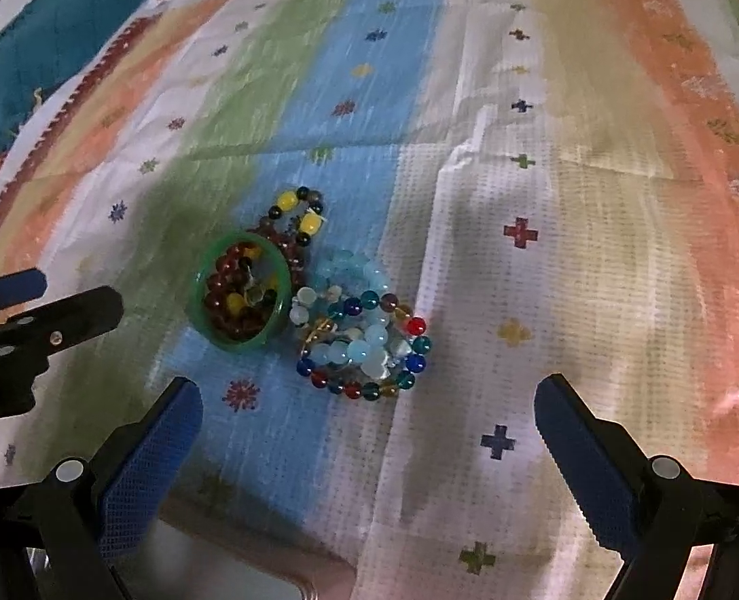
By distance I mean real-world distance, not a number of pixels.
Can you measure point x=658, y=77 to point x=553, y=34? Round it. Tell me briefly.
Around 11 cm, point to point.
Estimate the distance from the camera to point x=658, y=77. Round it. Tell me briefly.
It's about 26 cm away.
Measure point x=303, y=232 to point x=471, y=224, straight line. Round it. Tell me briefly.
The distance is about 10 cm.
What depth does the camera see point x=303, y=232 at? Round it. Tell me briefly.
Roughly 26 cm.
